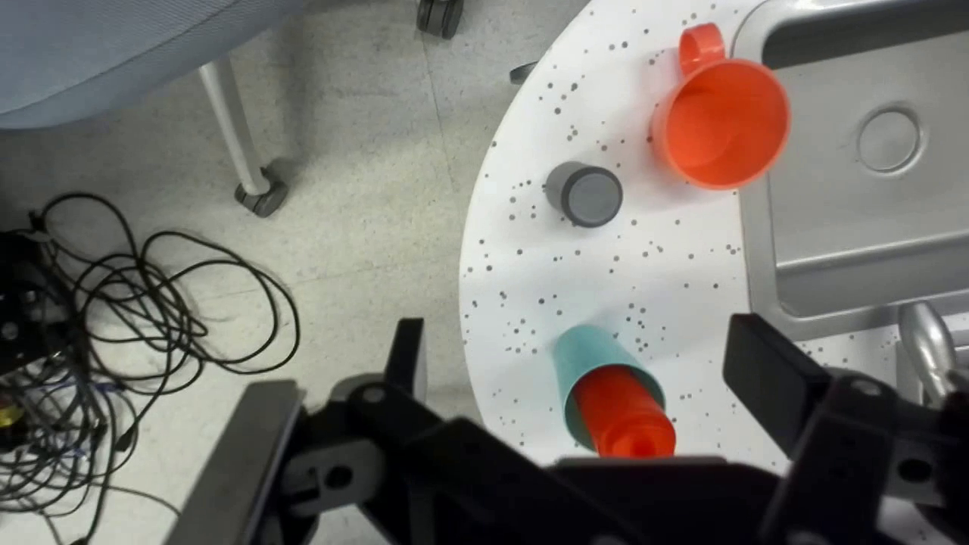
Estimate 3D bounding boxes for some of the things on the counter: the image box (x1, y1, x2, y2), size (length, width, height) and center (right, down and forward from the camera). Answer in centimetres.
- orange mug: [650, 23, 791, 190]; [6.5, 5.6, 4.0]; [10.5, -7.4, 26.6] cm

